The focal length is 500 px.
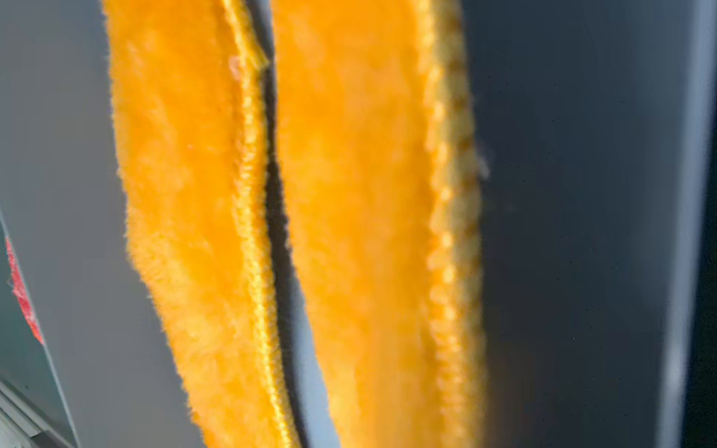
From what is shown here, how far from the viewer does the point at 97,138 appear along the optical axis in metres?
0.172

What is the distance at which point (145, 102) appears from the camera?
153mm

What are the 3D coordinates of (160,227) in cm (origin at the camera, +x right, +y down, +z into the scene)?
(-5.8, 0.2, 16.2)

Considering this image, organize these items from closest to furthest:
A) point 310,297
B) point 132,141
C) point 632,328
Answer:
point 632,328 → point 310,297 → point 132,141

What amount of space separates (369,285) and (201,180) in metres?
0.069

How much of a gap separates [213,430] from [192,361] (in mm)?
25

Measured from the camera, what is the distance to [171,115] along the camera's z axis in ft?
0.476

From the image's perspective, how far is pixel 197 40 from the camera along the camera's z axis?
12.9 cm

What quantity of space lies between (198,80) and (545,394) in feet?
0.346

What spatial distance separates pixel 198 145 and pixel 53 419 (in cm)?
36.9

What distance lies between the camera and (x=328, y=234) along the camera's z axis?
103mm

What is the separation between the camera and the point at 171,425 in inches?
7.59

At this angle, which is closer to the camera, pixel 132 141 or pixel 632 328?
pixel 632 328

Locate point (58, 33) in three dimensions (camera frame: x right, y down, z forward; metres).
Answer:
(-0.084, -0.049, 0.165)

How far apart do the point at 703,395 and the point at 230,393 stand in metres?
0.131

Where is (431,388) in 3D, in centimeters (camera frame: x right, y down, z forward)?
(1.2, 2.3, 7.4)

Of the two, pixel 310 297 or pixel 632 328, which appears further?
pixel 310 297

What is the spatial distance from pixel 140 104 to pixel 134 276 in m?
0.057

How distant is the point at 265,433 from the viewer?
15.1 centimetres

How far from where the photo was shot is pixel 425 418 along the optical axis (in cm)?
7.5

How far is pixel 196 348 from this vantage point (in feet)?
0.542

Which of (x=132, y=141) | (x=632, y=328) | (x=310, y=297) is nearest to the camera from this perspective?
(x=632, y=328)
